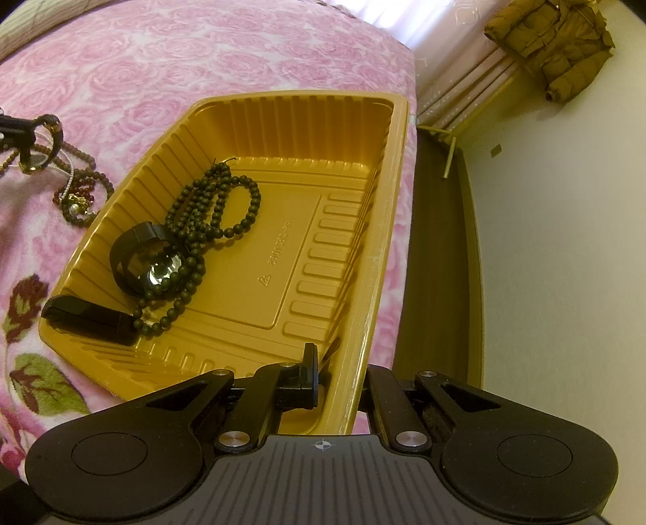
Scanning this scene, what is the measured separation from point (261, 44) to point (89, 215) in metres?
0.51

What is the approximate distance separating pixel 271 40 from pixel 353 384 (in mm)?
696

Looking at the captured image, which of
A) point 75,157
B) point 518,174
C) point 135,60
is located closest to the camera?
point 75,157

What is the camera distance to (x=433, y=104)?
1.54m

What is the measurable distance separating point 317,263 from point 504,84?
5.914 feet

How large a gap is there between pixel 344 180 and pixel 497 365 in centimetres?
110.7

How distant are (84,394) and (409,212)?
412mm

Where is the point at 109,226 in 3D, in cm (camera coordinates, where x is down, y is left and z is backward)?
(-3.9, 15.7, -18.1)

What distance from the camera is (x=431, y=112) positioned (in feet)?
5.19

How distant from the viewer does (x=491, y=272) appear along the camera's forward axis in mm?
1246

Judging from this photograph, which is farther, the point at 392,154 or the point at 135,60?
the point at 135,60

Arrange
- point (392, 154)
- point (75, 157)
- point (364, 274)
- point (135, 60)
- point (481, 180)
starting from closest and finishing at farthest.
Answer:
point (364, 274) → point (392, 154) → point (75, 157) → point (135, 60) → point (481, 180)

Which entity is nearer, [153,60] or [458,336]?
[153,60]

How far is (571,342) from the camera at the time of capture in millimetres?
729

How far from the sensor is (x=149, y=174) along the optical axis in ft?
0.68

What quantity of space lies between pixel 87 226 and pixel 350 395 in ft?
0.82

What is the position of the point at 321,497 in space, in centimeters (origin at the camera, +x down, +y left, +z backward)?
(3.6, 0.0, -4.0)

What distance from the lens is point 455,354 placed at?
1.15m

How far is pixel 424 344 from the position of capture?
111.3 centimetres

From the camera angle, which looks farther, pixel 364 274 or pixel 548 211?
pixel 548 211

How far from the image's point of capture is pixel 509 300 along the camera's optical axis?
1.08 m

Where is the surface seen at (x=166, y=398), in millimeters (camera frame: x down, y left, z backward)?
(32, 41, -68)

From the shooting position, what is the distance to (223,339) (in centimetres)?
18.8
